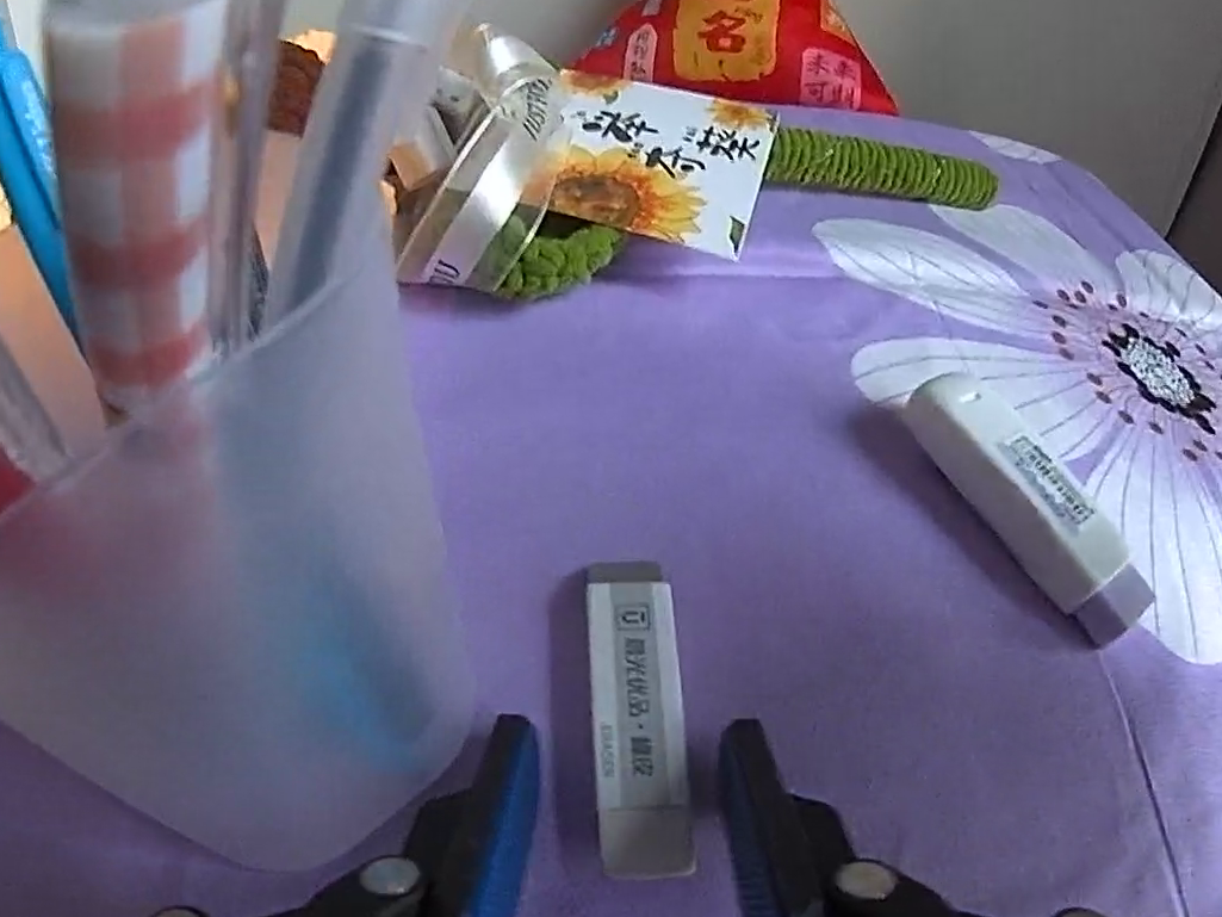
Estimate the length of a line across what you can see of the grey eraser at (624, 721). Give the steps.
True span ~ 1.6 cm
Edge pixels: (590, 724), (683, 717)
Span in the image = sqrt((683 - 590)**2 + (724 - 717)**2) = 93 px
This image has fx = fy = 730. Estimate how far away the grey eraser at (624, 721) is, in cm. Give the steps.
Distance from the camera = focal length * true span / span in the image = 730 * 1.6 / 93 = 12.6 cm
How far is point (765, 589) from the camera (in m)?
0.152
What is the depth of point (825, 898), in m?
0.077
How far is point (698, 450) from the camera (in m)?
0.174
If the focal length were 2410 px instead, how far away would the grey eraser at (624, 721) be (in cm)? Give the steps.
Distance from the camera = focal length * true span / span in the image = 2410 * 1.6 / 93 = 41.5 cm
